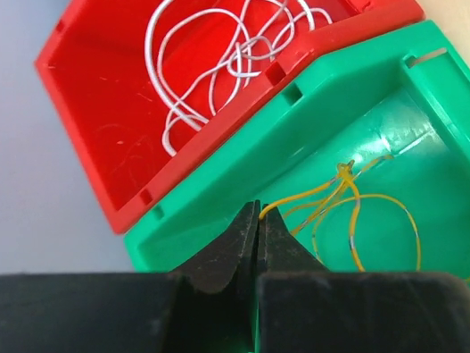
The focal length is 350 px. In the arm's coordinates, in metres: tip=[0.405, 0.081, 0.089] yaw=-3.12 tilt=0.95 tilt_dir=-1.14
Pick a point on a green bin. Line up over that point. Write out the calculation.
Green bin: at (451, 104)
Going straight down, the gripper lands at: (320, 193)
Gap right in the picture ~ 0.072 m
Gap up in the picture ~ 0.043 m
Picture right, in the arm's axes = (cos(yaw), sin(yaw)) = (cos(-3.12), sin(-3.12)) = (-1.000, -0.022)
Picture up, in the arm's axes = (-sin(yaw), cos(yaw)) = (0.022, -1.000)
Move = gap right * picture right + gap up * picture up = 0.072 * (-1.000, -0.022) + 0.043 * (0.022, -1.000) = (-0.071, -0.045) m
New position = tip + move = (0.405, 0.081) + (-0.071, -0.045) = (0.334, 0.036) m
Distance to move = sqrt((-0.071)**2 + (-0.045)**2) = 0.084 m
Lined up to begin with (within 0.02 m)? 0.084 >= 0.02, so no
